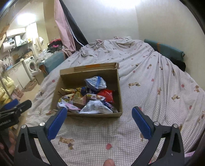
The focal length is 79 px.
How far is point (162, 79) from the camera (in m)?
0.36
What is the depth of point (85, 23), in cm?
121.5
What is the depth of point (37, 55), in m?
2.12
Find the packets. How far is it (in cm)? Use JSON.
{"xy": [92, 97], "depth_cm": 30.2}
